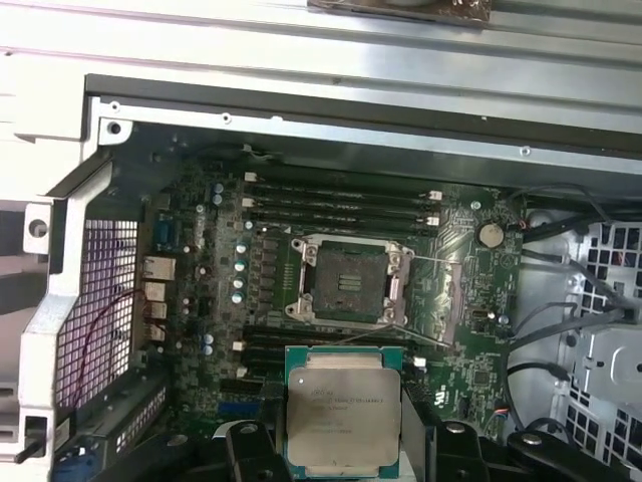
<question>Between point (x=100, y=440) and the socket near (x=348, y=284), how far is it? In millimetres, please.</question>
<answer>approximately 201 millimetres</answer>
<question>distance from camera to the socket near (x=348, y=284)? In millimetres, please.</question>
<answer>approximately 334 millimetres</answer>
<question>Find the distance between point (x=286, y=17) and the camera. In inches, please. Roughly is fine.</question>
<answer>approximately 14 inches</answer>
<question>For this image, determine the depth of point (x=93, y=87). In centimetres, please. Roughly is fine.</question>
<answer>approximately 18 centimetres</answer>
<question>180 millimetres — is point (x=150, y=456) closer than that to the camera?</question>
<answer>yes</answer>
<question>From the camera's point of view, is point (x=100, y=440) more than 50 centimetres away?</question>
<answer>no</answer>
